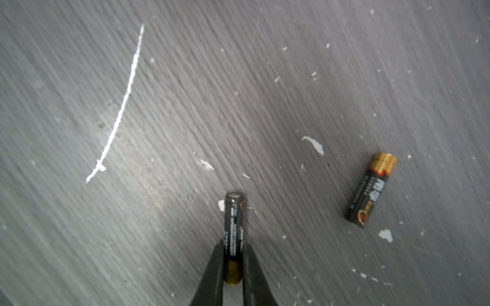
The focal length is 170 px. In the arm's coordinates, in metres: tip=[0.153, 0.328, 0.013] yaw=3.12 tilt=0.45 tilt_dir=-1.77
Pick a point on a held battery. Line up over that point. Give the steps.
Held battery: pixel (233, 225)
Where the gripper would land: (230, 247)
Gap right in the image ≈ 0.001 m
Gap up in the image ≈ 0.015 m
Image right, in the arm's axes = (cos(yaw), sin(yaw)) = (cos(3.12), sin(3.12)) = (-1.000, 0.022)
Image up, in the arm's axes = (-sin(yaw), cos(yaw)) = (-0.022, -1.000)
Move = gap right × image right + gap up × image up = 0.001 × (-1.000, 0.022) + 0.015 × (-0.022, -1.000) = (-0.001, -0.015) m
New position = tip + move = (0.153, 0.328) + (-0.001, -0.015) = (0.152, 0.313) m
Length of the move = √((-0.001)² + (-0.015)²) = 0.015 m
Lined up to begin with (within 0.02 m)? 0.015 < 0.02, so yes
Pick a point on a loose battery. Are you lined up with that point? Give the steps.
Loose battery: pixel (370, 189)
Where the gripper would land: (230, 247)
Gap right in the image ≈ 0.081 m
Gap up in the image ≈ 0.032 m
Image right, in the arm's axes = (cos(yaw), sin(yaw)) = (cos(3.12), sin(3.12)) = (-1.000, 0.022)
Image up, in the arm's axes = (-sin(yaw), cos(yaw)) = (-0.022, -1.000)
Move = gap right × image right + gap up × image up = 0.081 × (-1.000, 0.022) + 0.032 × (-0.022, -1.000) = (-0.082, -0.030) m
New position = tip + move = (0.153, 0.328) + (-0.082, -0.030) = (0.071, 0.298) m
Length of the move = √((-0.082)² + (-0.030)²) = 0.087 m
Lined up (within 0.02 m)? 0.087 ≥ 0.02, so no
